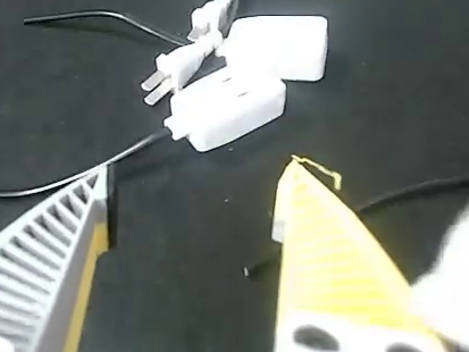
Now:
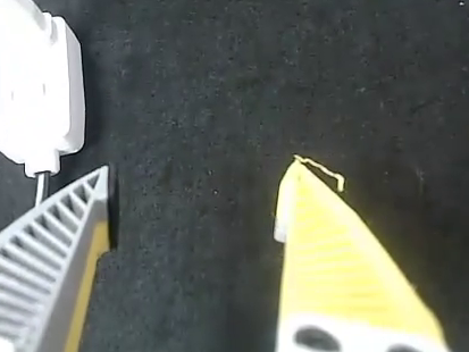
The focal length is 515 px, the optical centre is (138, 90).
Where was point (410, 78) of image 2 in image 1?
[197, 266]
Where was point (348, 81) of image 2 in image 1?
[150, 275]
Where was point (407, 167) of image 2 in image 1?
[201, 346]
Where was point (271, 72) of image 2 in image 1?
hidden
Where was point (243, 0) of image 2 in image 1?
hidden
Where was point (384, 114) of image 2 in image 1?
[180, 300]
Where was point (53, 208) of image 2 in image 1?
on the gripper
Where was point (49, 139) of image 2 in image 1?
out of view
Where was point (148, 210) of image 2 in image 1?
out of view
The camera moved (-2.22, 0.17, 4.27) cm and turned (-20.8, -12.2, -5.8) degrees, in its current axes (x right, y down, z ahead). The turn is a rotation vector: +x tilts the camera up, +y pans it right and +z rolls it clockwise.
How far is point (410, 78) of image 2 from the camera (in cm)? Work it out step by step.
Same point in image 1: (197, 266)
Lens distortion: small
Without the rotation = (197, 266) rotated by (20.8, 12.2, 5.8) degrees = (298, 86)
Disparity in x = 298 - 410 = -112 px
Pixels from centre = 298 - 138 = 160 px
Depth = (focal length * move right - pixels from centre * move ahead) / disparity = (515 * (-2.22) - 160 * 4.27) / (-112) = (-1143.3 - 683.2) / (-112) = -1826.5 / (-112) = 16.3 cm
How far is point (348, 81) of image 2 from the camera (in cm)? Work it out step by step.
Same point in image 1: (150, 275)
Lens distortion: small
Without the rotation = (150, 275) rotated by (20.8, 12.2, 5.8) degrees = (250, 88)
Disparity in x = 250 - 348 = -98 px
Pixels from centre = 250 - 138 = 112 px
Depth = (focal length * move right - pixels from centre * move ahead) / disparity = (515 * (-2.22) - 112 * 4.27) / (-98) = (-1143.3 - 478.24) / (-98) = -1621.54 / (-98) = 16.5 cm
